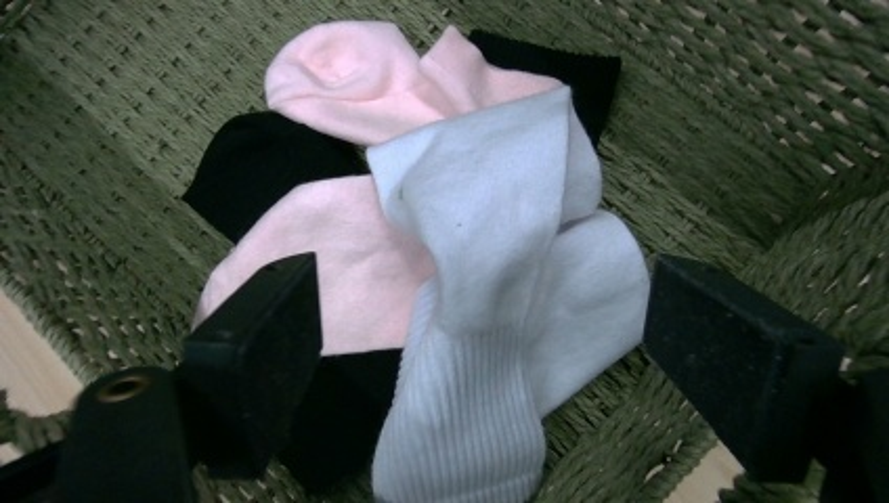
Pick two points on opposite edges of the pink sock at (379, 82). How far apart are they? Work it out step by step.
True size: about 13.9 cm
Edge pixels: (267, 82), (558, 82)
Size in the image = 558 - 267 = 291 px
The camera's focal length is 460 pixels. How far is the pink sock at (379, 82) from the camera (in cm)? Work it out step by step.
Distance = focal length * true size / size in the image = 460 * 13.9 / 291 = 22.0 cm
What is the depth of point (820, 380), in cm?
6.2
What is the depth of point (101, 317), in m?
0.19
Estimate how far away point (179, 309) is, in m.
0.23
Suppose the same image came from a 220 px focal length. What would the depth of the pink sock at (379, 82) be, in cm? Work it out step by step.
Distance = focal length * true size / size in the image = 220 * 13.9 / 291 = 10.5 cm
